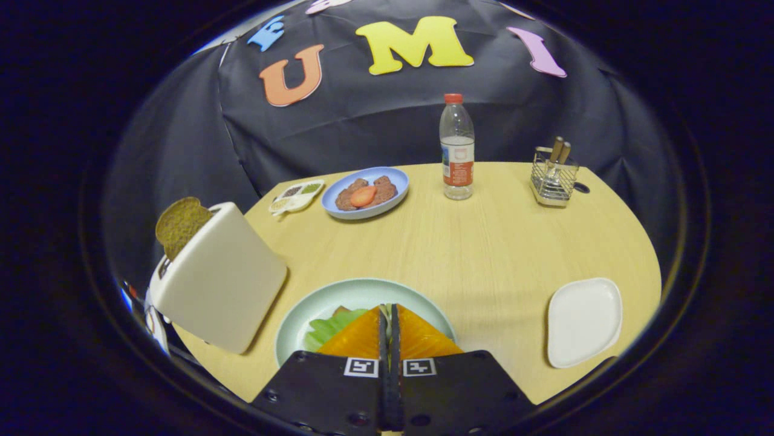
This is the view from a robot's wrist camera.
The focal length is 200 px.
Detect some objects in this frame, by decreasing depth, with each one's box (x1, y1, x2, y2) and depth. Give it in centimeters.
blue plate: [322, 167, 409, 220]; 46.2 cm
brown meat patty: [335, 178, 368, 211]; 43.7 cm
brown meat patty: [364, 179, 397, 208]; 43.0 cm
red tomato slice: [350, 186, 377, 207]; 42.0 cm
clear plastic bottle: [440, 94, 475, 200]; 29.1 cm
light green plate: [275, 278, 456, 366]; 22.4 cm

